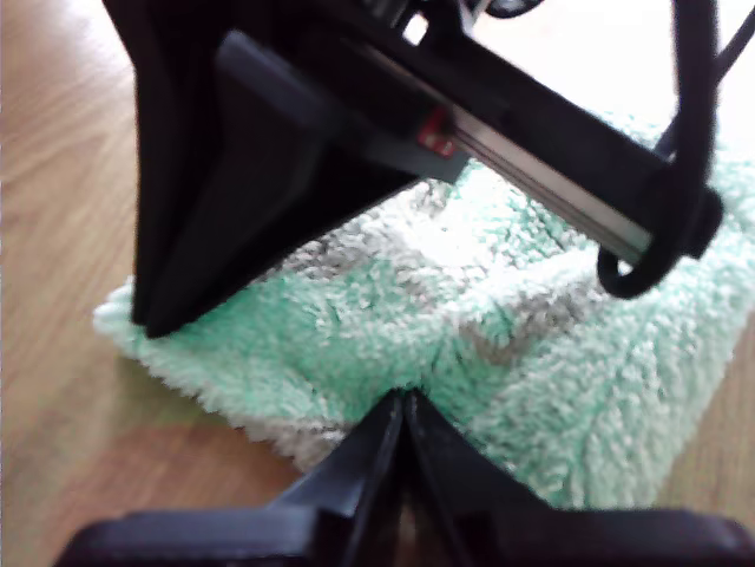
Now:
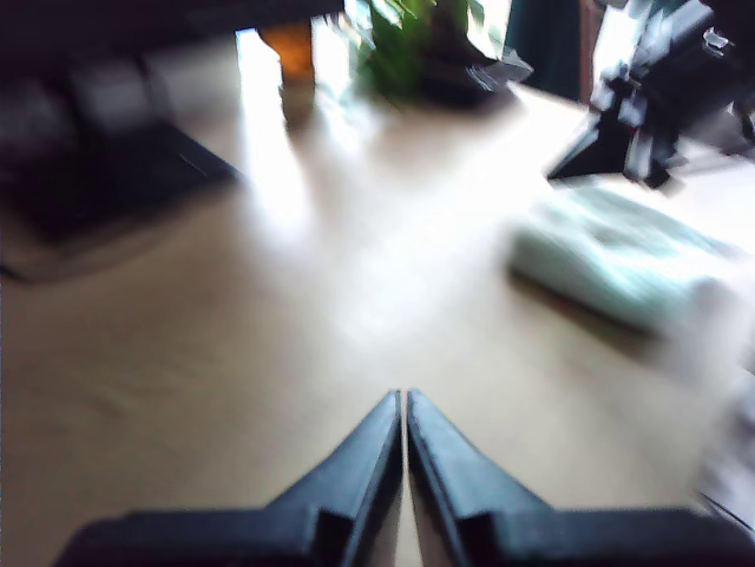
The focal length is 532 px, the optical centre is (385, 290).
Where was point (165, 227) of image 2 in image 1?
out of view
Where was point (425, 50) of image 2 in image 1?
out of view
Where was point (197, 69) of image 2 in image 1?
out of view
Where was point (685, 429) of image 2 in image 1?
out of view
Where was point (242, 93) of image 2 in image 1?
out of view
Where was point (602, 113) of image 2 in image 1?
out of view
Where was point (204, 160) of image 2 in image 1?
out of view
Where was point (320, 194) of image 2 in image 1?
out of view
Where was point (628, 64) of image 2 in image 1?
out of view
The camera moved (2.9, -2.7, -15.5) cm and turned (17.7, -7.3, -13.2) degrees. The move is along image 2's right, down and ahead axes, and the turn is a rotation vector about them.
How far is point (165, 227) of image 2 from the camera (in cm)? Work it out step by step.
In image 1: out of view, so can't triangulate
Estimated depth ≈ 44.5 cm
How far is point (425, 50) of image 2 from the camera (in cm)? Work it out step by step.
In image 1: out of view, so can't triangulate
Estimated depth ≈ 68.9 cm
